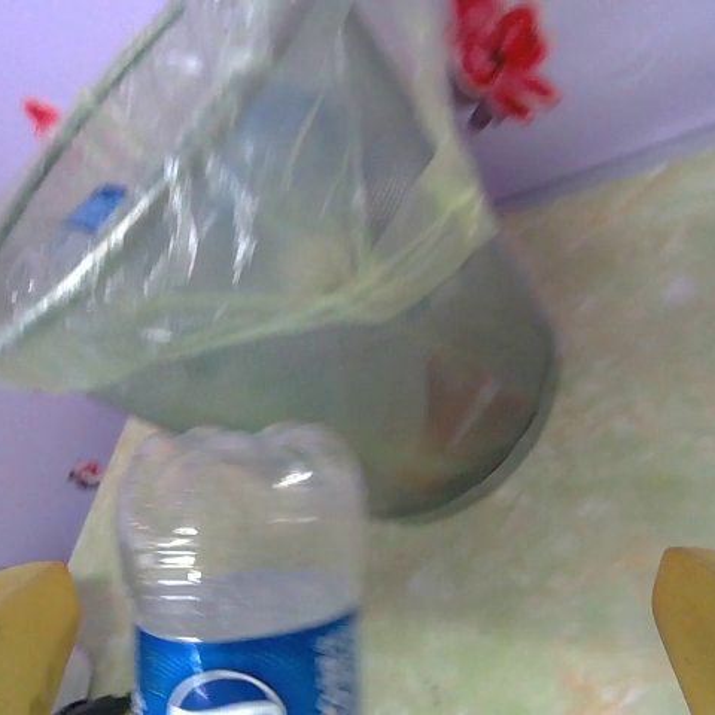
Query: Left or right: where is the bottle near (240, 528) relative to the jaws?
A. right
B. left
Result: B.
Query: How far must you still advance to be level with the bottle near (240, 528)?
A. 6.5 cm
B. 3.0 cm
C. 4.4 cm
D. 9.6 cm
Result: C.
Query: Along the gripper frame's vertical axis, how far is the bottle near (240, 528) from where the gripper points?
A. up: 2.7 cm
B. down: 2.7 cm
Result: B.
